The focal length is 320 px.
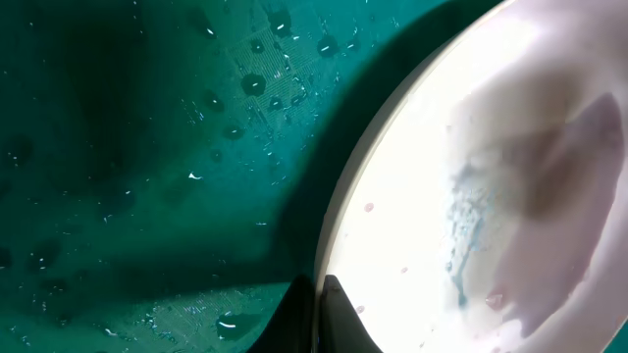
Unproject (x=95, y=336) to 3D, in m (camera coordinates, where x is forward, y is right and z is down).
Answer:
(0.085, -0.059, 0.043)

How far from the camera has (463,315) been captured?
14.3cm

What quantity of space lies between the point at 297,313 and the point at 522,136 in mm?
113

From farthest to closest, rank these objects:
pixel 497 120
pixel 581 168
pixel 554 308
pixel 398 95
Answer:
pixel 554 308 > pixel 581 168 > pixel 497 120 > pixel 398 95

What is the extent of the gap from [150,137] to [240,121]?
0.022 m

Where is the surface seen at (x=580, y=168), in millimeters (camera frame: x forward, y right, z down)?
(148, 124, -4)

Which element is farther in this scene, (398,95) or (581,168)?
(581,168)

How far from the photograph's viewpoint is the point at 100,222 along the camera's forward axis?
0.255ft

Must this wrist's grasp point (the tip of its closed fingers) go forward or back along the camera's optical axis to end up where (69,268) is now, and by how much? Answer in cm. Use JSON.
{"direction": "back", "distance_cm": 1.7}

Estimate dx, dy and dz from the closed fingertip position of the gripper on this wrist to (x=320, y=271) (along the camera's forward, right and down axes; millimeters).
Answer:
(6, 2, -4)

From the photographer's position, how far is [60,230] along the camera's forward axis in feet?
0.246

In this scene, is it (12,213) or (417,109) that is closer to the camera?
(12,213)

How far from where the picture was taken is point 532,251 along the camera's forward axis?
15.1 cm

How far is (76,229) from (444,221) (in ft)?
0.382

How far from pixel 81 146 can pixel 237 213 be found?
4.0 centimetres

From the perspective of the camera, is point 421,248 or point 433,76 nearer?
point 433,76

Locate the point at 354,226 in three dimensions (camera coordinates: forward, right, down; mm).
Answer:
(104, 13, 16)

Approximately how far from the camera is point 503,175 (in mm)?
128

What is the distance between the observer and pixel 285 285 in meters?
0.103

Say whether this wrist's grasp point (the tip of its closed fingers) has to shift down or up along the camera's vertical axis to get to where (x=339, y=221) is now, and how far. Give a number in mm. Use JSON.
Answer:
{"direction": "up", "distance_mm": 20}

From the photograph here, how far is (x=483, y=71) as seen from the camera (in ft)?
0.355

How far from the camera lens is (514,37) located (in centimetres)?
10.9

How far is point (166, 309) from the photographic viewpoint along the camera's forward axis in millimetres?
90

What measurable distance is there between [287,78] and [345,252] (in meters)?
0.058

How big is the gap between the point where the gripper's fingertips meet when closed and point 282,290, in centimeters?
1.3

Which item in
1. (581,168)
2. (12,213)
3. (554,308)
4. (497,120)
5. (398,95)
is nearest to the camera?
(12,213)

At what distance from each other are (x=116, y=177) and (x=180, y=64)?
0.103ft
